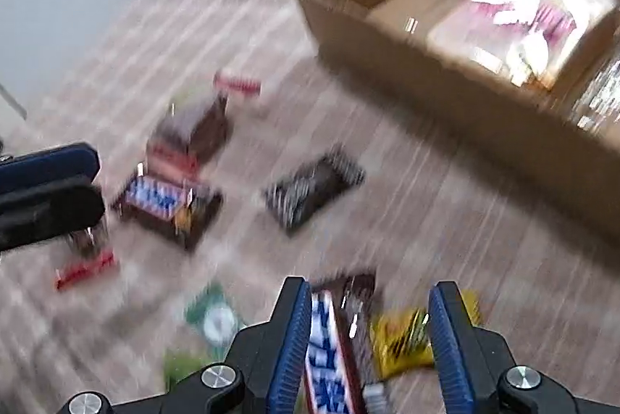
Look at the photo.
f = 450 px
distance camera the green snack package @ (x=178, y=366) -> The camera is 18.7 cm from the green snack package @ (x=178, y=366).
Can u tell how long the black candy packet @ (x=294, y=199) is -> That's around 5.1 cm.
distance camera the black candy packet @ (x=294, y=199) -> Roughly 23.1 cm from the viewpoint.
